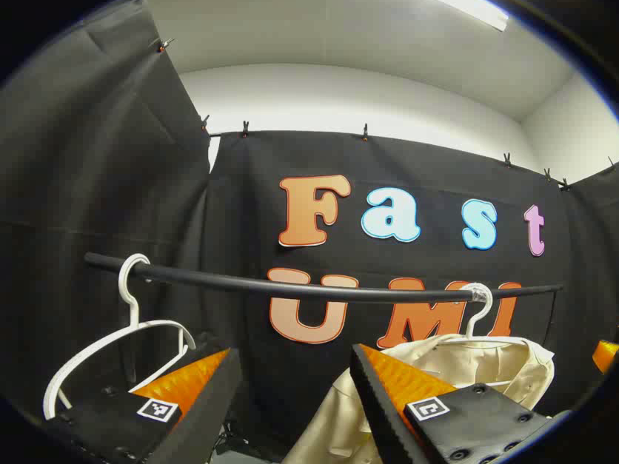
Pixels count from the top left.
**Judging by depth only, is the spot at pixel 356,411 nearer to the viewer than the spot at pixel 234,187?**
yes

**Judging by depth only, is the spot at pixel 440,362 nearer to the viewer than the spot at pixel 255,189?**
yes

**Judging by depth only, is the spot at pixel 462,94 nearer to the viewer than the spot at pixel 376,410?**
no

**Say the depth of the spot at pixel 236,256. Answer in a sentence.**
The spot at pixel 236,256 appears at a camera distance of 99.8 cm.

